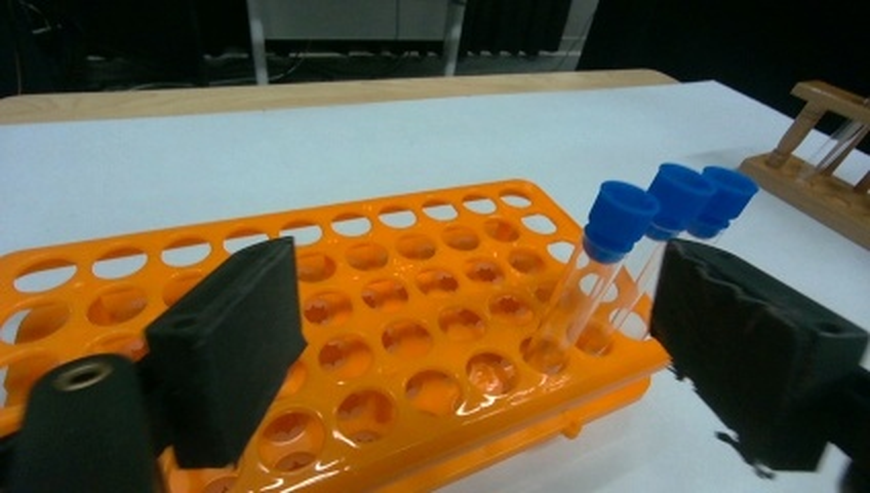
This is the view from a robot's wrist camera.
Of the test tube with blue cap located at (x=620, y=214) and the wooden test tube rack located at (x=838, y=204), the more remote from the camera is the wooden test tube rack.
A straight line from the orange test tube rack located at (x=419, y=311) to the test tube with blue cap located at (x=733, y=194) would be 111 mm long.
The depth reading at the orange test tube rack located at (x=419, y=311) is 171 mm.
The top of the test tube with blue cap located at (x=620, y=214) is 118 mm above the table.
